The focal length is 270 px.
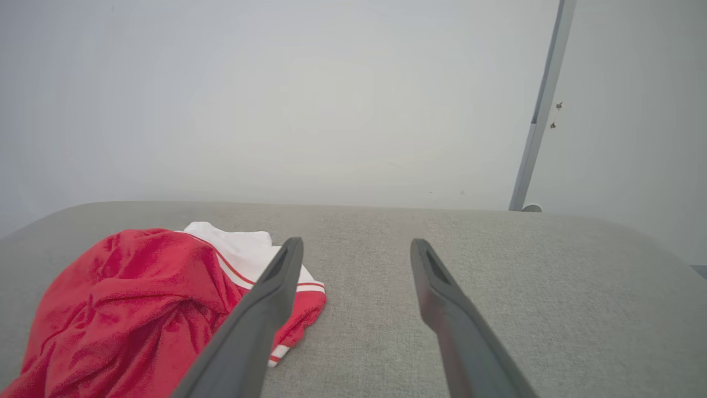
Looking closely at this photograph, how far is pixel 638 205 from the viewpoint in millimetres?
609

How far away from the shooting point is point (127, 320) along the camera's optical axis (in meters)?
0.17

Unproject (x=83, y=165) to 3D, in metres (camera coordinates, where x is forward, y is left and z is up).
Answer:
(0.663, 0.673, 0.084)

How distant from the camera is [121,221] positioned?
1.533 ft

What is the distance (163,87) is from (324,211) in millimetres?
429

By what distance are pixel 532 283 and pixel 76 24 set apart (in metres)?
0.87

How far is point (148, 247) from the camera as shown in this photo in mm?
220

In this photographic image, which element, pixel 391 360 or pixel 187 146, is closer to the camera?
pixel 391 360

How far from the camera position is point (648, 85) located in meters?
0.50

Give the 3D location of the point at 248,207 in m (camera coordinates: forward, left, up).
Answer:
(0.478, 0.182, -0.014)

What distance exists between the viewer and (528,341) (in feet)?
0.75

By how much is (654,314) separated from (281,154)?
59.3cm

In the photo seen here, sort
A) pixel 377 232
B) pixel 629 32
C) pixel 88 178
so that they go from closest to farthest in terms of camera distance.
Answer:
pixel 377 232 < pixel 629 32 < pixel 88 178

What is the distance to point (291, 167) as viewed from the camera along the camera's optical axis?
1.969 ft

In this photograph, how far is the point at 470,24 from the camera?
451 mm

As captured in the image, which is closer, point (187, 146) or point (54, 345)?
point (54, 345)

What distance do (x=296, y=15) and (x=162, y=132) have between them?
0.38 meters

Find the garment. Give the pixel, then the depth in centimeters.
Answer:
(127, 310), 17.2 centimeters
